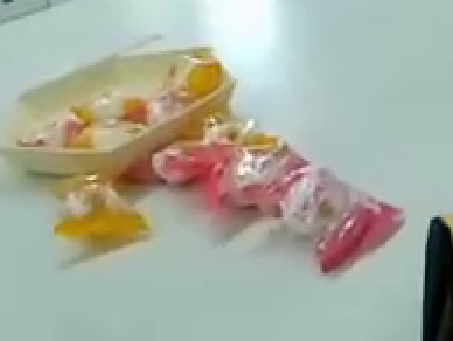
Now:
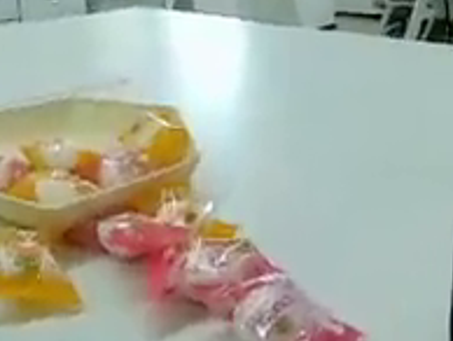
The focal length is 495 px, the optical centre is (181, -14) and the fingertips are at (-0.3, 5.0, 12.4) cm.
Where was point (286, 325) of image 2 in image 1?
[328, 208]
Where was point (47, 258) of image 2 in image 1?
[111, 194]
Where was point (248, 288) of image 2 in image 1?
[290, 181]
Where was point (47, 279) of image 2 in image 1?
[114, 212]
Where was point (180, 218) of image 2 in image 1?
[224, 137]
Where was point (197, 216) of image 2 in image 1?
[239, 133]
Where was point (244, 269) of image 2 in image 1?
[284, 168]
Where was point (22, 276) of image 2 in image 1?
[91, 214]
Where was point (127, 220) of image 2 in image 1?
[177, 148]
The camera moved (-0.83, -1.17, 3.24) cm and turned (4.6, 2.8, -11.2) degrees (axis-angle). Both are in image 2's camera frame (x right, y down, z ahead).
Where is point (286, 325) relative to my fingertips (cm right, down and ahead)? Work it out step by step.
Match in image 1: (328, 208)
Lens distortion: too large to triangulate
Estimated depth ≈ 16.7 cm
Right of the camera ≈ 4.3 cm
Down from the camera ≈ 14.1 cm
Offset = (right, down, depth) - fingertips = (4.3, 14.1, 16.7) - (-0.3, 5.0, 12.4) = (4.6, 9.1, 4.3) cm
Between the fingers? no
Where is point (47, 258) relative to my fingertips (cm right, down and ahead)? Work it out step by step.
Match in image 1: (111, 194)
Lens distortion: too large to triangulate
Estimated depth ≈ 22.5 cm
Right of the camera ≈ -7.0 cm
Down from the camera ≈ 14.3 cm
Offset = (right, down, depth) - fingertips = (-7.0, 14.3, 22.5) - (-0.3, 5.0, 12.4) = (-6.7, 9.3, 10.1) cm
Between the fingers? no
